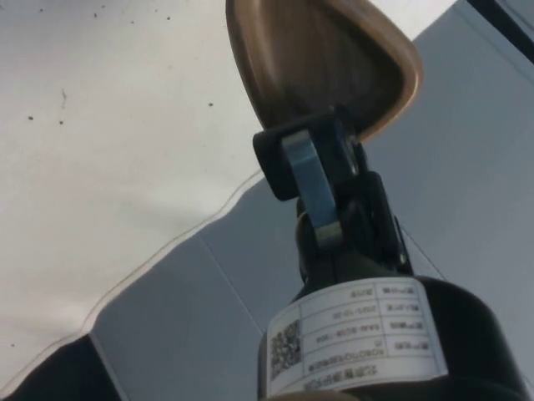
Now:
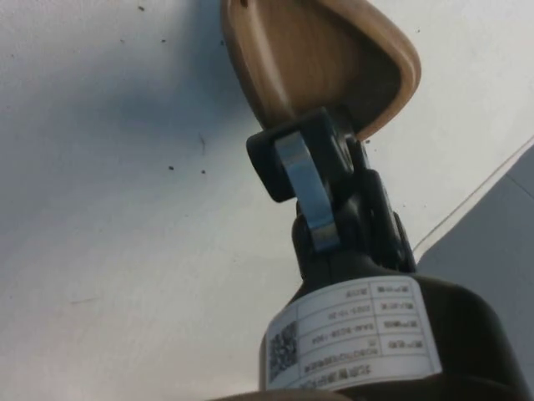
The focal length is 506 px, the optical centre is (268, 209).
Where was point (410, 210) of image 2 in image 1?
[243, 161]
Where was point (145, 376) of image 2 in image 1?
out of view
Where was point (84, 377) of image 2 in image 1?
out of view
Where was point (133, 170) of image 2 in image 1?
out of view
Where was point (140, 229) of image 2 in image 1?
out of view
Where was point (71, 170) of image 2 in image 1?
out of view
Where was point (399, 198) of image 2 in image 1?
[236, 151]
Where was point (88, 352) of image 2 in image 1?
out of view
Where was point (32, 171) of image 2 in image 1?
out of view
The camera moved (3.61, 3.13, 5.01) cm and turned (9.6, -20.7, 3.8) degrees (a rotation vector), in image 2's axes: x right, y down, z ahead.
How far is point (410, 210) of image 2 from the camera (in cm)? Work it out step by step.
Match in image 1: (243, 161)
Lens distortion: small
With the camera's turn undone = (243, 161) rotated by (-9.6, 20.7, -3.8) degrees = (431, 242)
Shift in y = 242 - 210 = 32 px
Pixels from centre = 242 - 209 = 33 px
Depth = (focal length · move down - pixels from centre · move ahead) / shift = (506 · 3.13 - 33 · 5.01) / 32 = (1583.78 - 165.33) / 32 = 1418.45 / 32 = 44.3 cm
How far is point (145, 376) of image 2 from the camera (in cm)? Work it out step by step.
Match in image 1: out of view, so can't triangulate
Depth ≈ 44.0 cm
